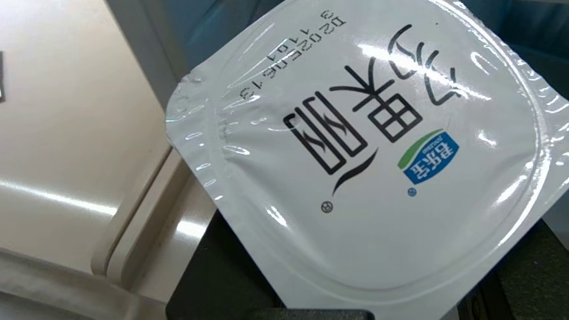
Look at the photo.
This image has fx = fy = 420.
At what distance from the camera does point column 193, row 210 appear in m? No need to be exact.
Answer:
Around 0.42 meters.
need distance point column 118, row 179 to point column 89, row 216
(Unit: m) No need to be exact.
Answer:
Straight line: 0.04 meters.
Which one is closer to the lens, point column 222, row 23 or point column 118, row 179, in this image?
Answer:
Point column 222, row 23 is the nearer one.
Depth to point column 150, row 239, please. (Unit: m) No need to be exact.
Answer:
It's about 0.40 meters away.
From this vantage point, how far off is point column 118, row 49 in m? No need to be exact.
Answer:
Its depth is about 0.57 meters.
